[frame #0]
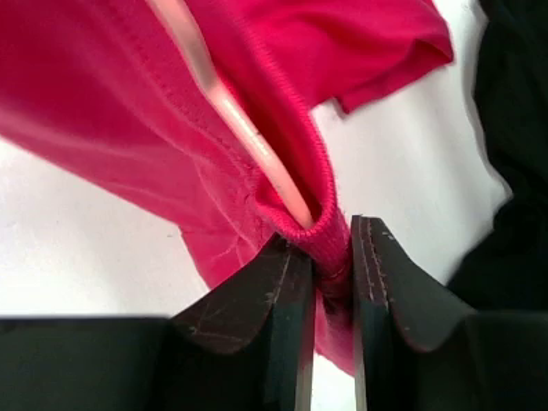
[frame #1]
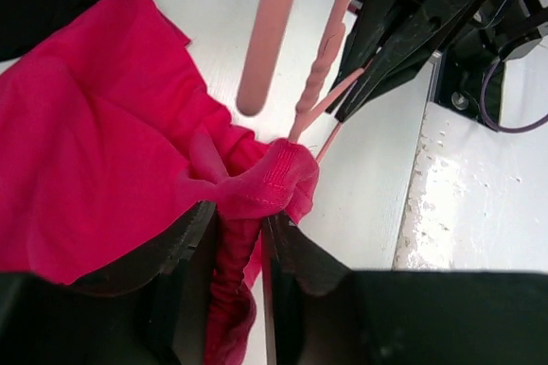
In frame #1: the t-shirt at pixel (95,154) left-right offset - 170 millimeters to the left
